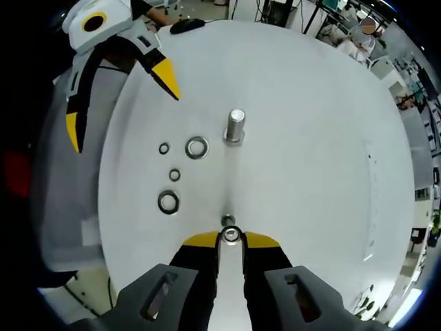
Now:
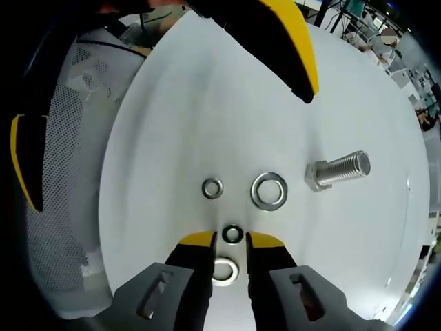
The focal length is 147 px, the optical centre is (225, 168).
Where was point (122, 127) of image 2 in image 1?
[115, 123]
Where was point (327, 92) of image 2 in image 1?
[253, 80]
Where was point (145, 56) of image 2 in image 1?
[128, 72]
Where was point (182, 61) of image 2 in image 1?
hidden
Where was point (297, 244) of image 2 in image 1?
[220, 184]
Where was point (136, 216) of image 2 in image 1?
[123, 174]
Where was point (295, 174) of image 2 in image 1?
[215, 138]
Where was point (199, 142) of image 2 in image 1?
[159, 126]
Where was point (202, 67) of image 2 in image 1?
hidden
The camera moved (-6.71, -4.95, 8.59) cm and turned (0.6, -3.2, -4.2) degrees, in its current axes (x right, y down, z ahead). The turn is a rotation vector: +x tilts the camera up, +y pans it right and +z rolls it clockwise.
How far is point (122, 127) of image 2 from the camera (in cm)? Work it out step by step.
In image 1: (115, 123)
Lens distortion: too large to triangulate
Depth by eye ~ 14.4 cm
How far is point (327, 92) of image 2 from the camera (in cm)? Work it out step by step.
In image 1: (253, 80)
Lens distortion: too large to triangulate
Depth by eye ~ 15.0 cm
